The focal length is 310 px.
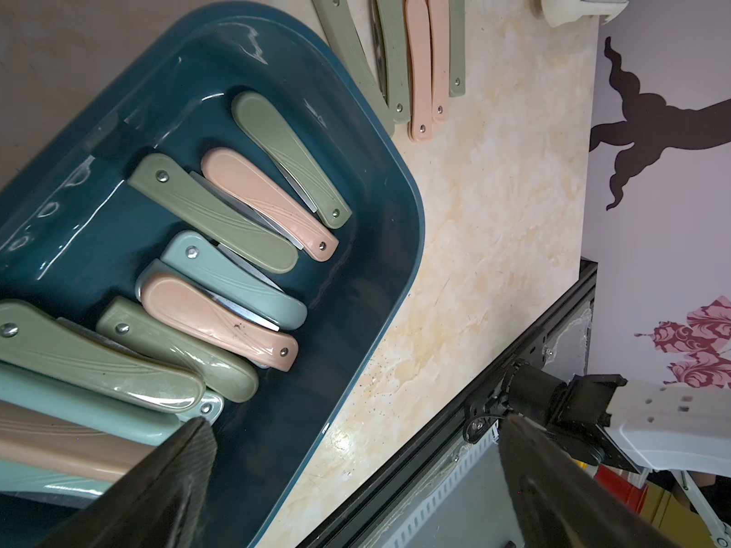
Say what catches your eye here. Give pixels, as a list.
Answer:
- teal storage box (389, 246)

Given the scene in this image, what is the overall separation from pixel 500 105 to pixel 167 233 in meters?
0.330

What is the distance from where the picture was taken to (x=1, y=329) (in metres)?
0.115

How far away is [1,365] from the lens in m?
0.117

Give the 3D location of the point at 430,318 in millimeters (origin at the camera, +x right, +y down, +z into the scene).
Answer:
(68, 44, 331)

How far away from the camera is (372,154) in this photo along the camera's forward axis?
176 millimetres

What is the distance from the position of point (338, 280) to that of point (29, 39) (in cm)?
18.8

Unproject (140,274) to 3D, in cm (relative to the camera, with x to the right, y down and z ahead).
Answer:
(-11.8, 0.0, 15.5)

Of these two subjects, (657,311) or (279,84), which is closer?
(279,84)

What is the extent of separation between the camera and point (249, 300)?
0.187 metres

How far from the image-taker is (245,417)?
0.204 meters

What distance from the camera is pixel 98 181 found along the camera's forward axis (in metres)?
0.138

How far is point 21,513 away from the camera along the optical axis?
0.429 feet

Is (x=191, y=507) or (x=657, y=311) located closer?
(x=191, y=507)

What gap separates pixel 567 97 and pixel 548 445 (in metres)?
0.478

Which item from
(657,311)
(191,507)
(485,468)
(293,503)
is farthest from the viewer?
(657,311)

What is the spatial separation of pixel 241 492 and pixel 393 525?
251 millimetres

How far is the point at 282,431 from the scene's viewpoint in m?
0.187
